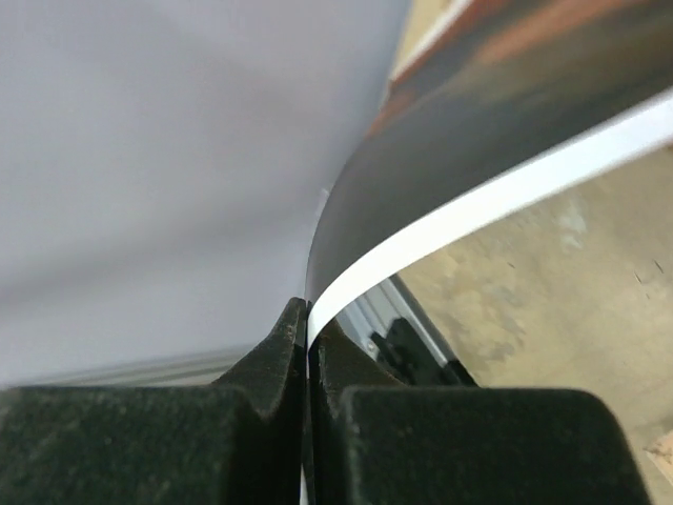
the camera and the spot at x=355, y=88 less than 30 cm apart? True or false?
False

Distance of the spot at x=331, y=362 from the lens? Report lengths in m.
0.089 m

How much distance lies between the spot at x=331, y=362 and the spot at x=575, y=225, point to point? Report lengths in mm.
240 mm

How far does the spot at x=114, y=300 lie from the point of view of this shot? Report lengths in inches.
21.2 in

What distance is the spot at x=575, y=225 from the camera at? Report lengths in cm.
27.8 cm

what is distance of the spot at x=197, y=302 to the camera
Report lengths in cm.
59.5 cm

